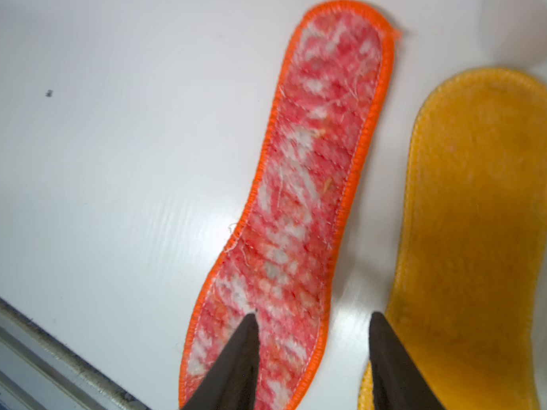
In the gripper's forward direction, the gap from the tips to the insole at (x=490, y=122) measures 51 millimetres.
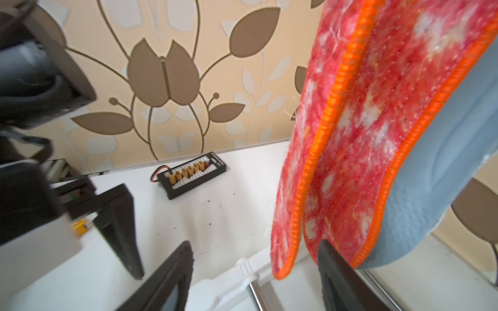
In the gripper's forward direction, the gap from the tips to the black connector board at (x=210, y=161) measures 325 millimetres.
